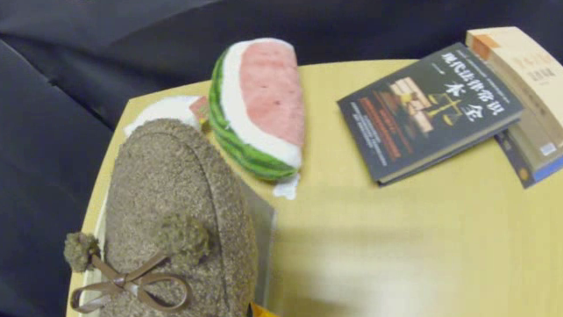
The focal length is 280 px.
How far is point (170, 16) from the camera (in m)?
0.539
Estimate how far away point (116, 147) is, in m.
0.671
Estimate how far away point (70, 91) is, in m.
0.780
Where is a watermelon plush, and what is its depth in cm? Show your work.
Position in the image: (254, 85)
Endpoints: (209, 112), (303, 108)
Apparent size = √((303 - 209)² + (112 - 108)²) = 94 px
True size ≈ 14.2 cm
Distance = focal length · true size / apparent size = 280 · 14.2 / 94 = 42.3 cm
